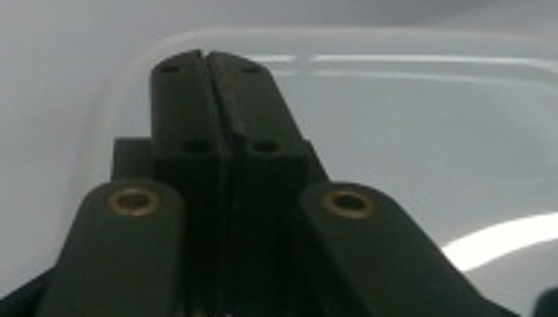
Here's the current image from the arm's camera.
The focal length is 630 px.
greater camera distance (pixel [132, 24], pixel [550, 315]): pixel [132, 24]
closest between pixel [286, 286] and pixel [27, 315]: pixel [27, 315]
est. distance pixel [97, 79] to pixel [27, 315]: 163 millimetres
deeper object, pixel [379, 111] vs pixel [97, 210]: pixel [379, 111]
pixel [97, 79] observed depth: 219 millimetres
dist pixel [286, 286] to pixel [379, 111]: 140 millimetres
